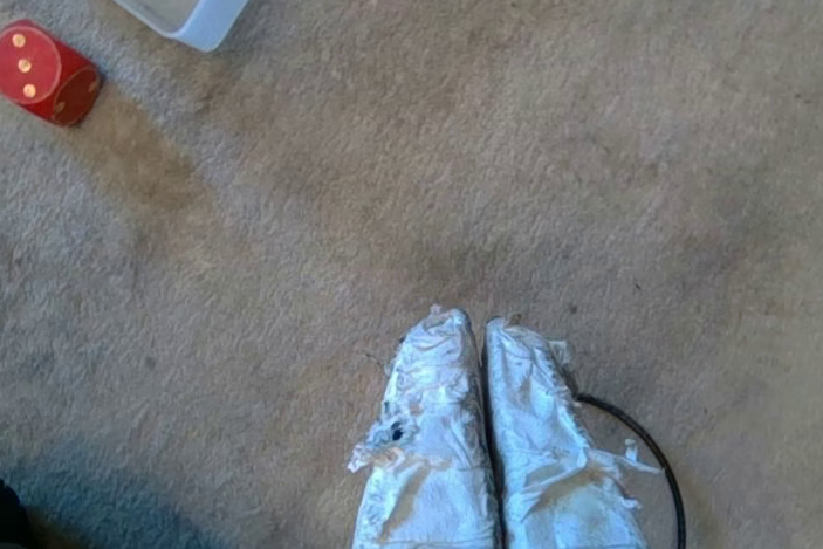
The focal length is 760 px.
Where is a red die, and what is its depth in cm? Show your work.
Position in the image: (42, 74)
Edges: (21, 106), (63, 43)
Span in the image = √((63 − 21)² + (106 − 43)²) = 76 px
Actual span ≈ 4.6 cm
Distance = focal length × actual span / span in the image = 760 × 4.6 / 76 = 46.0 cm
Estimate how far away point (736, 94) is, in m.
0.504
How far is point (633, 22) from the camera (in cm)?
49.8
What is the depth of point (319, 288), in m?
0.529
